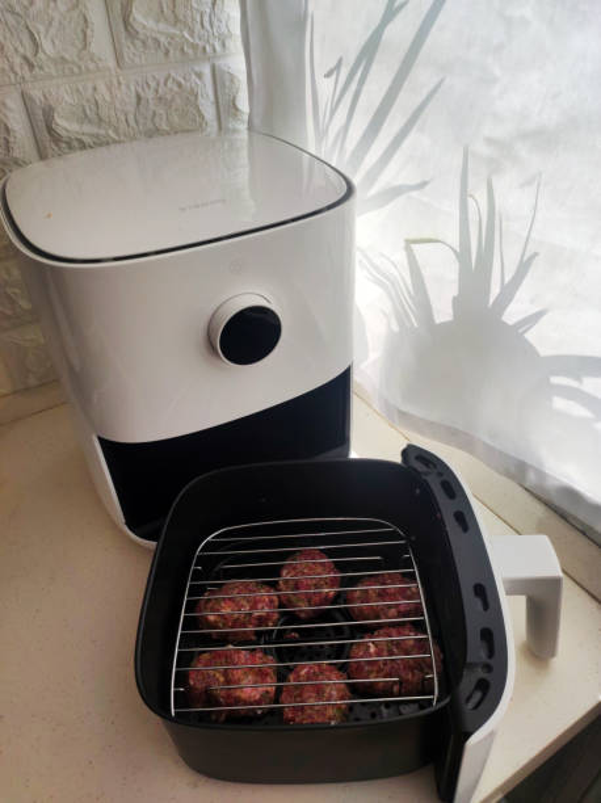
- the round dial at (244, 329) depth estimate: 62 centimeters
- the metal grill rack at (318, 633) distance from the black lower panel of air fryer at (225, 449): 17 centimeters
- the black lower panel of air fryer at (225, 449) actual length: 20 centimeters
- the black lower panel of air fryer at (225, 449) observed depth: 74 centimeters
